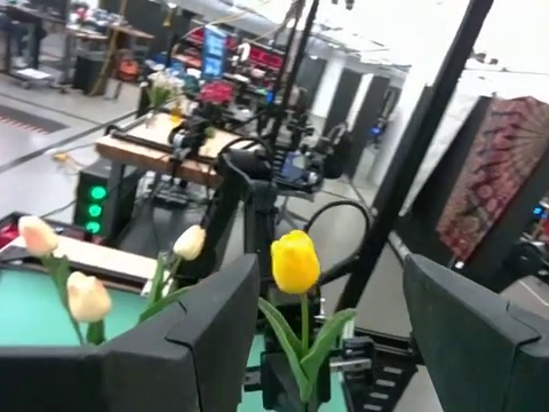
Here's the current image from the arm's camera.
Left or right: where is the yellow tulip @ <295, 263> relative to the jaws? left
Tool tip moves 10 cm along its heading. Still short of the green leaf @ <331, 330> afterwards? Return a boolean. True
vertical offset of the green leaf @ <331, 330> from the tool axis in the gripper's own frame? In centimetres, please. down by 17.9
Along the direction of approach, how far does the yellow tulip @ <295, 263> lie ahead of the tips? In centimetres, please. 14.5
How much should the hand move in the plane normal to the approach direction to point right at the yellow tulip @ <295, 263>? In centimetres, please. left by 1.5, then down by 7.5
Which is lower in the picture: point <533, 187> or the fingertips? The fingertips
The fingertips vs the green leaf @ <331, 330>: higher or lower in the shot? Higher
